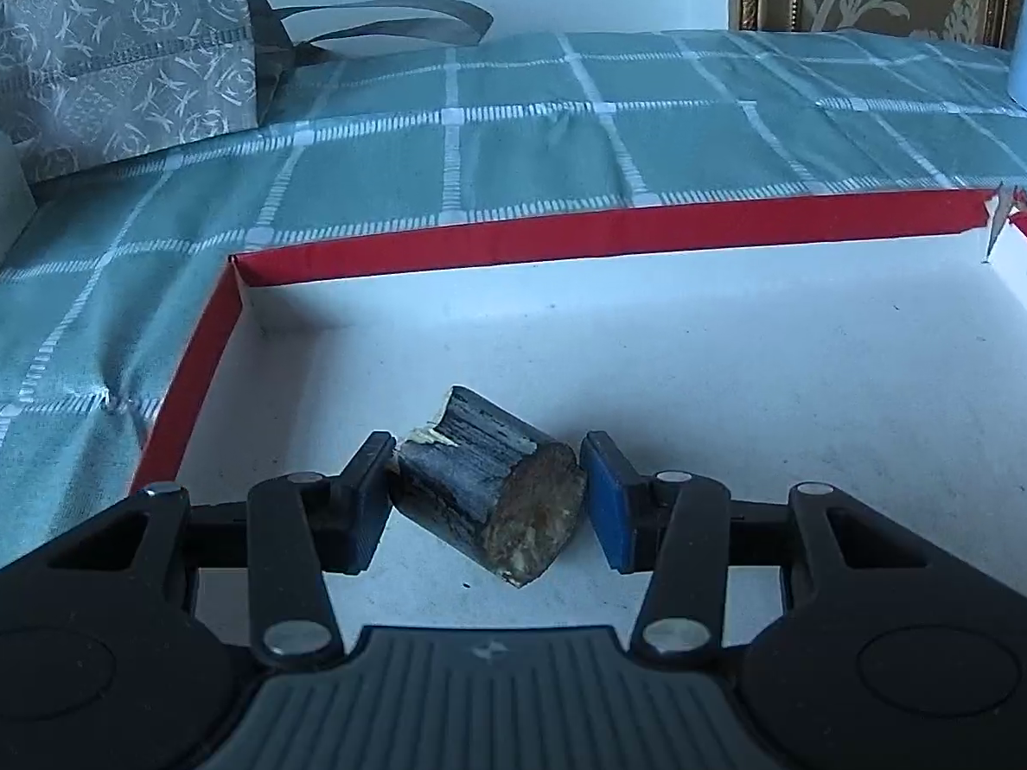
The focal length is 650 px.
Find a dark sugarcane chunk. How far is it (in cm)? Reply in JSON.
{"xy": [487, 482], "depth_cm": 12.3}
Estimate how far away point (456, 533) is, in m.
0.128
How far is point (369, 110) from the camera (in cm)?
39.5
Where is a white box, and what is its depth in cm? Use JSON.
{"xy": [766, 346], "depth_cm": 20.2}
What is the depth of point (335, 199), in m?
0.313
